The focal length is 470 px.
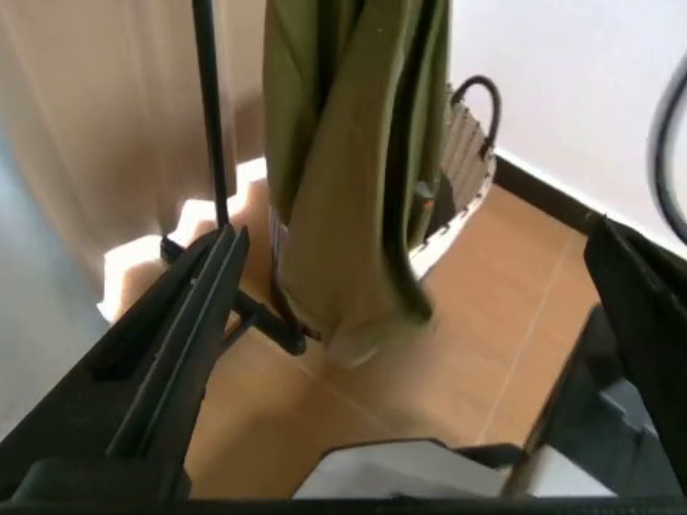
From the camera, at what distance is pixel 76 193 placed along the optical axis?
780 mm

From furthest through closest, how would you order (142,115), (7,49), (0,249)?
(142,115) → (7,49) → (0,249)

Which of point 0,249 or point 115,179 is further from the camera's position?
point 115,179

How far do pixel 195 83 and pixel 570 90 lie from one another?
2.931ft

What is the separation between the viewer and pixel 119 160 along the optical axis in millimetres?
797

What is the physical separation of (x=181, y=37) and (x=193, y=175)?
0.279 m

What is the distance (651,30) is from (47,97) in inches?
44.59

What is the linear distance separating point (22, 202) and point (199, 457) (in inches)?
27.28

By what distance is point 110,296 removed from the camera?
3.240 feet

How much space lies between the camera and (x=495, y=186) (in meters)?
1.365

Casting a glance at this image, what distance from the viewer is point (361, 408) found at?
929mm

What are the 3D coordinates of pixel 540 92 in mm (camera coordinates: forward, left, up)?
(1193, -513, 435)

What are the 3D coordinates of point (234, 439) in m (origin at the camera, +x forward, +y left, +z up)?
(0.858, 0.196, -0.327)

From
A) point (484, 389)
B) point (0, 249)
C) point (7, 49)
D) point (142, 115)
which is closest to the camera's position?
point (0, 249)

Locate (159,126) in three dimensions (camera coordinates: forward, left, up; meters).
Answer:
(0.821, 0.312, 0.223)

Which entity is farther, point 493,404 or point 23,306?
point 493,404

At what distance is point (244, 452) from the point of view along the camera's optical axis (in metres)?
0.849

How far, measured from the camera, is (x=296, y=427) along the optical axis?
0.890 m

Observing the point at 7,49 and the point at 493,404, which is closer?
the point at 7,49

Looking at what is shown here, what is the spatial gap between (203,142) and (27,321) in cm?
65.9

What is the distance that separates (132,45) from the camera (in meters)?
0.694

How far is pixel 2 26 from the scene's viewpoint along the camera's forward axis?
1.865ft

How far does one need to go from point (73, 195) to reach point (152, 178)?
0.442ft
